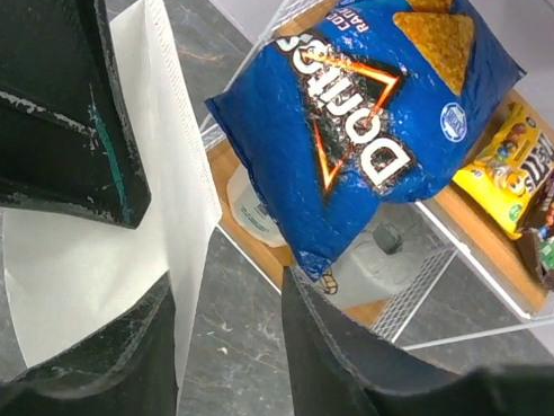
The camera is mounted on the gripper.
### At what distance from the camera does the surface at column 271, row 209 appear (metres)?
Its depth is about 0.388 m.

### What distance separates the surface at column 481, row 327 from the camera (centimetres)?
Its depth is about 69.4 cm.

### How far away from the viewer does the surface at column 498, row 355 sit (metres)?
Approximately 0.688 m.

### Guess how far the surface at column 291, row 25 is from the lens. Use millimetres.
Maybe 373 mm.

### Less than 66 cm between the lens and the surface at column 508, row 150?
yes

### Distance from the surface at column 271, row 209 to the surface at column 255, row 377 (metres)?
My estimate is 0.223 m.

